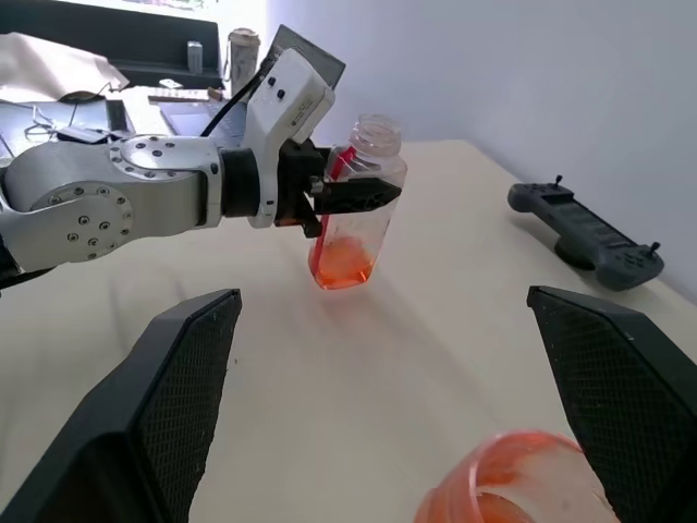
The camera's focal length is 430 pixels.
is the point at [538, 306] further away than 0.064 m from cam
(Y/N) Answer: Y
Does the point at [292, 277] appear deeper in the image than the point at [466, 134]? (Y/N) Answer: N
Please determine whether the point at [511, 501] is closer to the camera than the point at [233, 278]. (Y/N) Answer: Y
